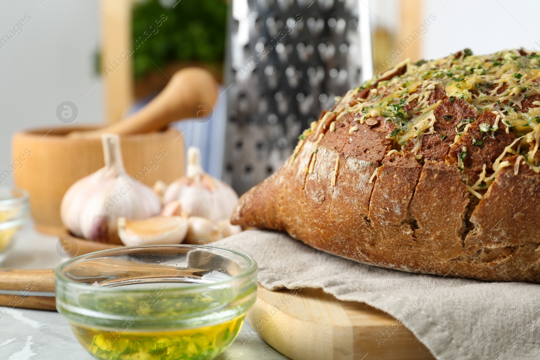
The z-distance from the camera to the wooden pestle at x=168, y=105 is 50 centimeters.
